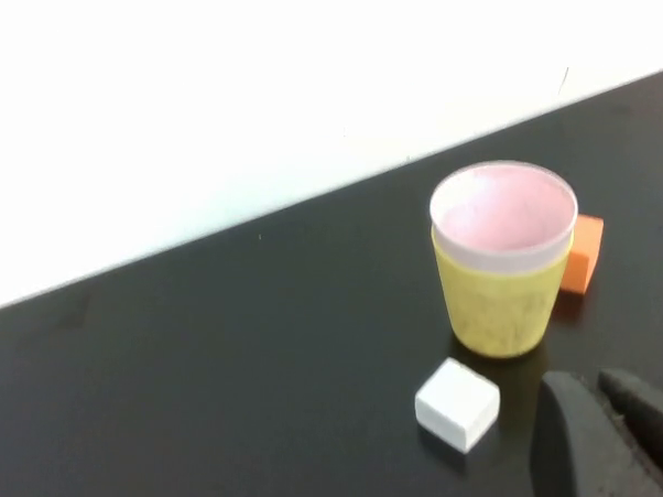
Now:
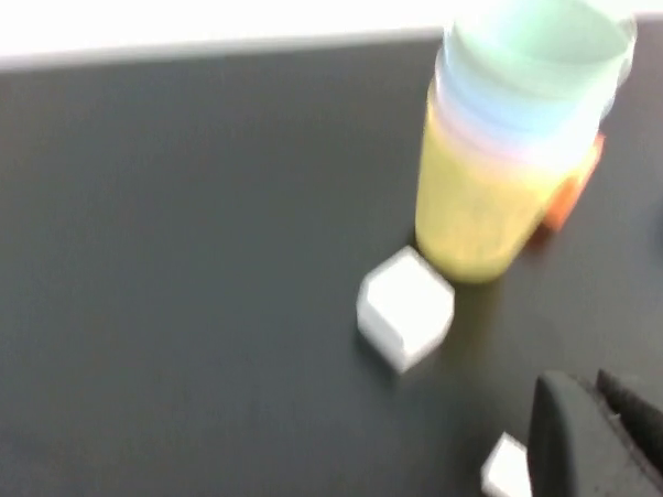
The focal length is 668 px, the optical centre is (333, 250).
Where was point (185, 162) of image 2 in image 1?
[237, 307]
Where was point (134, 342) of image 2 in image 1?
[226, 485]
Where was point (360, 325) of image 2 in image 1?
[421, 424]
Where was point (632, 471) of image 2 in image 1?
on the gripper
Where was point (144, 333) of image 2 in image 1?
[233, 475]
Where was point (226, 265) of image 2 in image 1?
[291, 393]
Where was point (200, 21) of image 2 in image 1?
[225, 180]
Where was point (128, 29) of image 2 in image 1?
[166, 204]
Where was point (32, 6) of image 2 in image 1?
[83, 208]
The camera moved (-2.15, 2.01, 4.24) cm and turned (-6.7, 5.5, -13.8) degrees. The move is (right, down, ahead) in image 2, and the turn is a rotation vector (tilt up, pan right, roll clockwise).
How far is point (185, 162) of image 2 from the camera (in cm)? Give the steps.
Same point in image 1: (237, 307)
Lens distortion: small
Without the rotation = (237, 307) rotated by (6.7, -5.5, 13.8) degrees = (169, 197)
Parallax in y = 197 - 162 = 35 px
Pixels from centre = 197 - 250 = -53 px
Depth = (focal length * move down - pixels from centre * move ahead) / parallax = (668 * 2.01 - (-53) * 4.24) / 35 = (1342.68 - (-224.72)) / 35 = 1567.4 / 35 = 44.8 cm
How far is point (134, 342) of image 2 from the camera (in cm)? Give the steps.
Same point in image 1: (226, 485)
Lens distortion: small
Without the rotation = (226, 485) rotated by (6.7, -5.5, 13.8) degrees = (120, 366)
Parallax in y = 366 - 342 = 24 px
Pixels from centre = 366 - 250 = 116 px
Depth = (focal length * move down - pixels from centre * move ahead) / parallax = (668 * 2.01 - 116 * 4.24) / 24 = (1342.68 - 491.84) / 24 = 850.84 / 24 = 35.5 cm
